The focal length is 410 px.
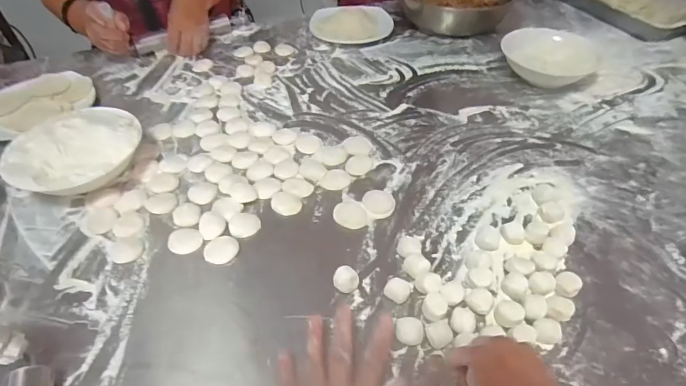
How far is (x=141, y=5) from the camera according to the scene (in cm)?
98.3

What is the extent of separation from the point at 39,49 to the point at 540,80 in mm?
1433

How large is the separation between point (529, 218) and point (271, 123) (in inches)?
16.30

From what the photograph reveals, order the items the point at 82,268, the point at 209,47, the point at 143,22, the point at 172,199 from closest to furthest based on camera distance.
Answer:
1. the point at 82,268
2. the point at 172,199
3. the point at 209,47
4. the point at 143,22

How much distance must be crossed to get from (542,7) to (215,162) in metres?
0.897

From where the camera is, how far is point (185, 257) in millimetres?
489

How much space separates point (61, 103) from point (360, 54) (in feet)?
1.793

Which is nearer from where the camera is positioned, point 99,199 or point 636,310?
point 636,310

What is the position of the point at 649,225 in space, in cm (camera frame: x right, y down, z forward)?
(38.8, 4.2, 51.4)

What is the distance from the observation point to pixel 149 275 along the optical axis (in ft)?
1.567

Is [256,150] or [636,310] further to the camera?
[256,150]

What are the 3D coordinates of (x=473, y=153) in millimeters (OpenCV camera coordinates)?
(197, -59, 616)

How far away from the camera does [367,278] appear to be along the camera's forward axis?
1.543 ft

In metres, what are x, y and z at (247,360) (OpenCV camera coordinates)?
(-0.095, 0.166, 0.403)

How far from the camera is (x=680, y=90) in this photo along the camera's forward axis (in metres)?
0.730

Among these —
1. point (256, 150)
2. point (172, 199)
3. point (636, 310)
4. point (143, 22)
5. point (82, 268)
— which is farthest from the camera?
point (143, 22)

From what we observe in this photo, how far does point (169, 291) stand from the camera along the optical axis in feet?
1.504

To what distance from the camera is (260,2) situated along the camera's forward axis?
4.170ft

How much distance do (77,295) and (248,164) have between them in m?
0.265

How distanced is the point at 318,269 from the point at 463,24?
2.095ft

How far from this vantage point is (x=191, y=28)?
2.620ft

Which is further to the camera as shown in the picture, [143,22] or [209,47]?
[143,22]

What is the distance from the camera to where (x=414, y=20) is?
89.5 centimetres
